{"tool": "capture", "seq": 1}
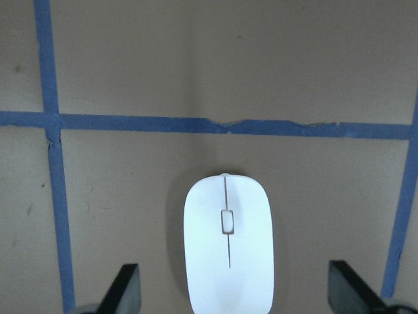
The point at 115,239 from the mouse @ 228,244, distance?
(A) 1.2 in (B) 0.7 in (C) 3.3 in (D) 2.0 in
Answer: C
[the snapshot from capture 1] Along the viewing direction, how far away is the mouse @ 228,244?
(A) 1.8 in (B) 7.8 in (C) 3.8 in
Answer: B
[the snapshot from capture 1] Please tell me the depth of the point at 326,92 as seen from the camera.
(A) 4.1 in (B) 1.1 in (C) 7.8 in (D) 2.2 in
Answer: C
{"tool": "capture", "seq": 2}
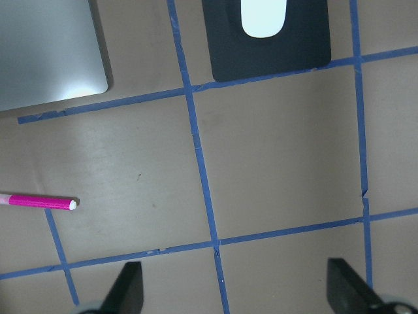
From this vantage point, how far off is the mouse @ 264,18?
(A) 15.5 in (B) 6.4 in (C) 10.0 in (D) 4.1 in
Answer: A
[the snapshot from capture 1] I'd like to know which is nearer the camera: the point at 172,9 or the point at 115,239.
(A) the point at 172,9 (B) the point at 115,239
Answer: A
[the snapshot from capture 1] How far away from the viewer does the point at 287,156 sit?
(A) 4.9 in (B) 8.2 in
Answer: B
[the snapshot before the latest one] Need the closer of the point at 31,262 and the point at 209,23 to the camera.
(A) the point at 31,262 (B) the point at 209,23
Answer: B
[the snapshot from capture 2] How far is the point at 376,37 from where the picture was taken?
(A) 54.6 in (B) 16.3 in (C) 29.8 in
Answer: B
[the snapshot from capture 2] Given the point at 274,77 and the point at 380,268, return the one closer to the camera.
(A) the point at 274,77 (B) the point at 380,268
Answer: A
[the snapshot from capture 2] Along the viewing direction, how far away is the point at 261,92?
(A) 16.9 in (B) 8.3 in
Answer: A
